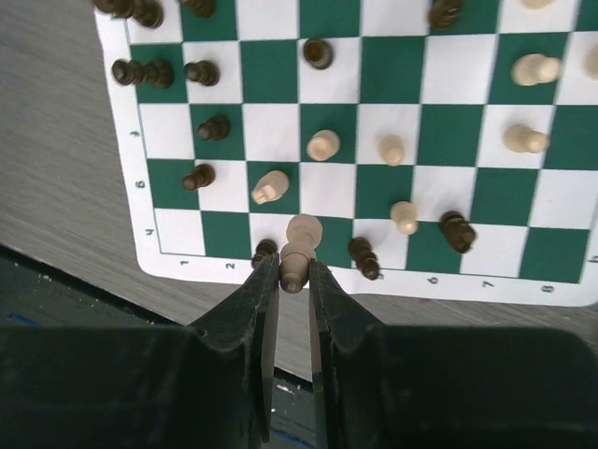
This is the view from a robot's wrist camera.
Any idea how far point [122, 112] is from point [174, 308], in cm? around 15.7 cm
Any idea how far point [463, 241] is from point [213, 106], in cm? around 17.5 cm
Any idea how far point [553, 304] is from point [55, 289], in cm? around 39.4 cm
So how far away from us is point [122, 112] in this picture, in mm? around 250 mm
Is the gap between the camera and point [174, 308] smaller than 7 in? nope
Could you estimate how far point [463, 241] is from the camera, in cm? around 20.5 cm
